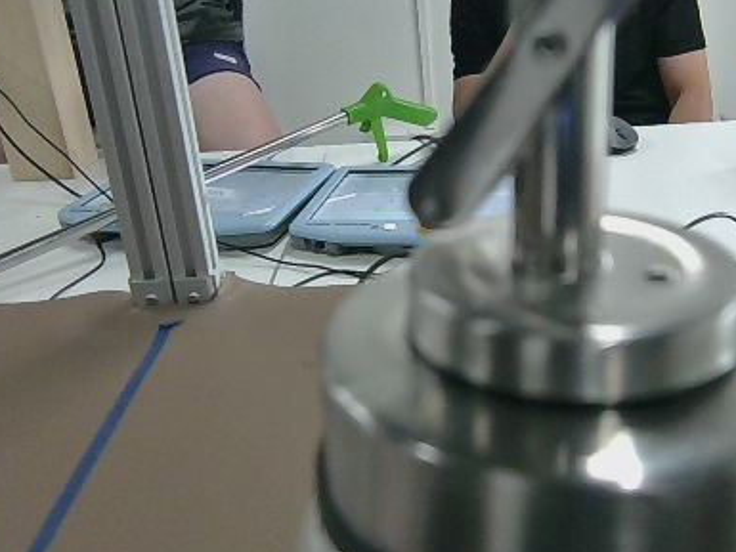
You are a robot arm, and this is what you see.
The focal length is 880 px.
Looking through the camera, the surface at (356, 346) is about 21.8 centimeters away.
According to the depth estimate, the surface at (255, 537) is 47.3 centimeters from the camera.
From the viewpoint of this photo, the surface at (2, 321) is 72.6 centimeters away.
